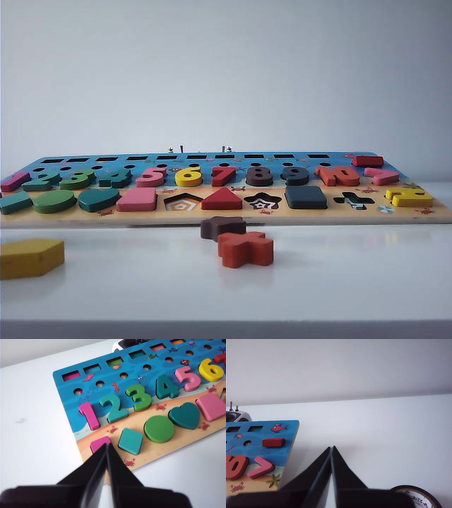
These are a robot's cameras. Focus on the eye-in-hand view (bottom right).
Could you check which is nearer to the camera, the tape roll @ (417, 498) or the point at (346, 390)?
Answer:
The tape roll @ (417, 498), it seems.
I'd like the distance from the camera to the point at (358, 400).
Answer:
Looks like 23.9in.
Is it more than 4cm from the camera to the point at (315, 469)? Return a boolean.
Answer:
true
